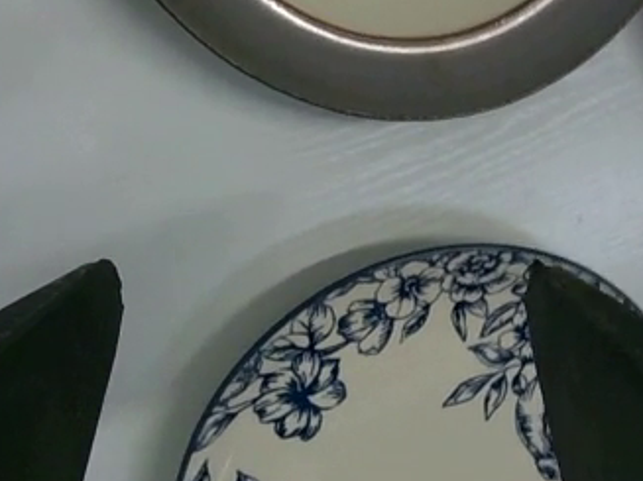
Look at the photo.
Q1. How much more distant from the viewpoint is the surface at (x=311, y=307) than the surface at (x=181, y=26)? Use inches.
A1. 1.5in.

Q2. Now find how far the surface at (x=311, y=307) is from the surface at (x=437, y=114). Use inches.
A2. 3.1in.

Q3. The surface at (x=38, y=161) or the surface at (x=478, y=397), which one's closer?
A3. The surface at (x=38, y=161).

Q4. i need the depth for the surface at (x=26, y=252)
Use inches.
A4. 10.5in.

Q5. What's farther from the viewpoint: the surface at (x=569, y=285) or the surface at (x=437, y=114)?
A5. The surface at (x=437, y=114).

